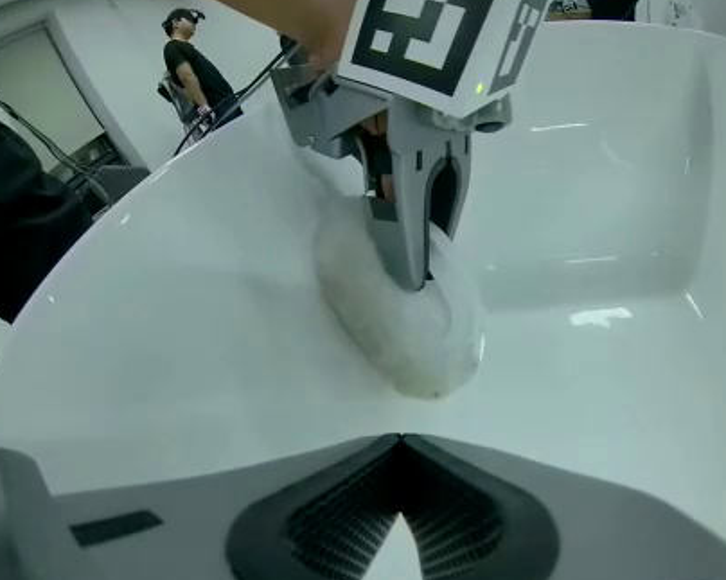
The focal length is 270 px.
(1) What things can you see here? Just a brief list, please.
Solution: Two gray grippers, a square-patterned marker, a glossy white basin, a pale whitish object, a person in a cap, cables
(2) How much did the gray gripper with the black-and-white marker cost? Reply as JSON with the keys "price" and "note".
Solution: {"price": null, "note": "The photo can't show what the gripper cost."}
(3) Which of these two is further from the camera: the point @ (407, 313), the surface at (527, 336)?
Solution: the surface at (527, 336)
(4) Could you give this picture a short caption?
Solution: Gripper at work in a white basin
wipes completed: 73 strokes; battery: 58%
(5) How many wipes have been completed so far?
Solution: 73 strokes
